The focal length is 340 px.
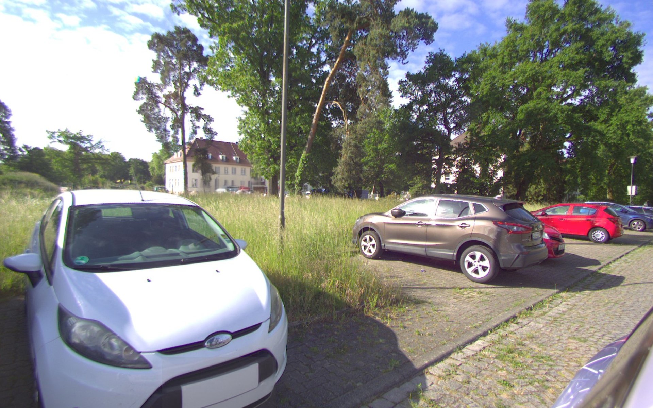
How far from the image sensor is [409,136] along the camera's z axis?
37684 mm

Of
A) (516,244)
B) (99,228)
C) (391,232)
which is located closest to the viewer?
(99,228)

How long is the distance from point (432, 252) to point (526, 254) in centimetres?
171

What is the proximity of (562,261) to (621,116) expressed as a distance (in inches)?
1498

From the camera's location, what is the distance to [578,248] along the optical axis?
10.9 meters

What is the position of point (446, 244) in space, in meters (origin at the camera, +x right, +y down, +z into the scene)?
(2.49, 0.86, 6.78)

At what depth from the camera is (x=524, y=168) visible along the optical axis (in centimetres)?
3929

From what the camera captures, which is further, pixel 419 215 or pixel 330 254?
pixel 330 254

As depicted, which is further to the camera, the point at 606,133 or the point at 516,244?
the point at 606,133

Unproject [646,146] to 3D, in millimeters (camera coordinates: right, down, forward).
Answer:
(56475, -9072, 58866)

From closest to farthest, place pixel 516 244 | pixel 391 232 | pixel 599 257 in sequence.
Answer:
pixel 516 244, pixel 391 232, pixel 599 257

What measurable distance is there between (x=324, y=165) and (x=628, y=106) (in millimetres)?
32504

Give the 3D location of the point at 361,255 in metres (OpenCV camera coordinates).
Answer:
(0.97, 1.33, 8.47)

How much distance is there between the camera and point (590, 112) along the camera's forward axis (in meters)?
44.3

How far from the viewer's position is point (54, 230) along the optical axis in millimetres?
3373

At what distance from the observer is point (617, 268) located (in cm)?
800

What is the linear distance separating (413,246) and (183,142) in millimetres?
41351

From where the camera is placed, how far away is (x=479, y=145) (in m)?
35.7

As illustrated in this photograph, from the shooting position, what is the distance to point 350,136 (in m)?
28.6

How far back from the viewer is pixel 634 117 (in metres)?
34.7

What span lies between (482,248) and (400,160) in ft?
120

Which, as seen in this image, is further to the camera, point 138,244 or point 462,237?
point 462,237

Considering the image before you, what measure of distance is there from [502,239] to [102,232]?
6.10 metres
